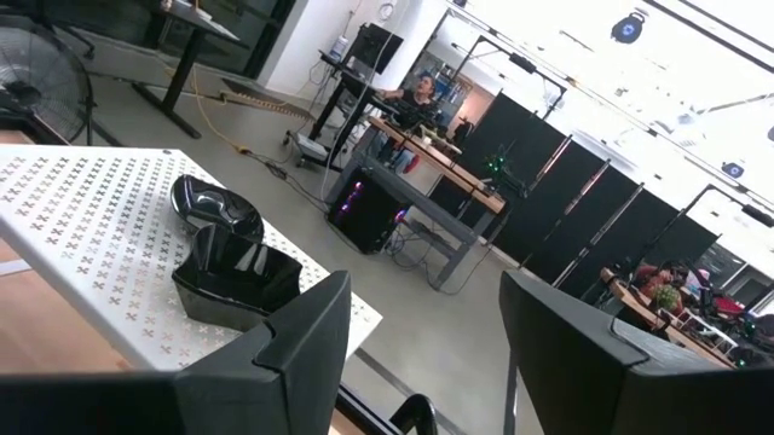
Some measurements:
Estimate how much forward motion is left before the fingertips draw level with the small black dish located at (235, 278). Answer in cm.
19.4 centimetres
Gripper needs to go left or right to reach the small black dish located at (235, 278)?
Left
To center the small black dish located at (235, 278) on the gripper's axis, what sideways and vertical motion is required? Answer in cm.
14.5 centimetres to the left, then 10.8 centimetres down
